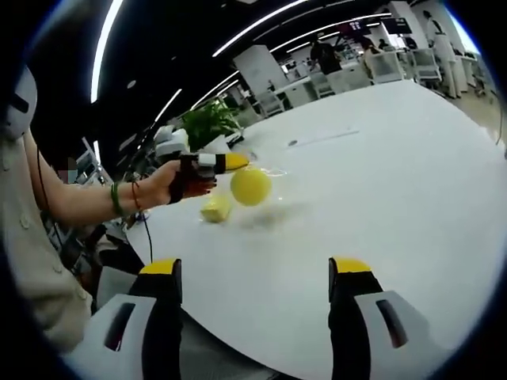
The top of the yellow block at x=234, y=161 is 151 mm above the table.
